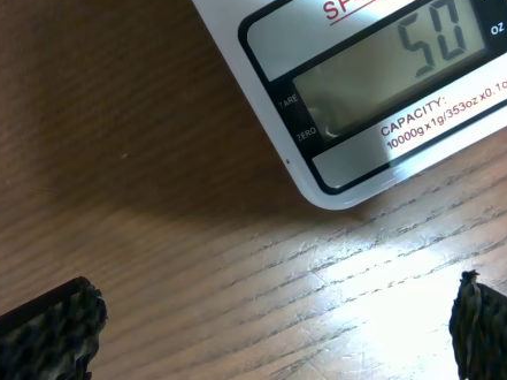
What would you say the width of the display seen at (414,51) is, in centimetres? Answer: 2.0 centimetres.
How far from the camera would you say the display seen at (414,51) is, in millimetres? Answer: 102 millimetres.
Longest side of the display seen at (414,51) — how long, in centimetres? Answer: 5.1 centimetres.
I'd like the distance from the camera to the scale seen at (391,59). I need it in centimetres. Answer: 10.2 centimetres.
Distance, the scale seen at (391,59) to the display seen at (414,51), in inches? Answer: 0.3 inches.
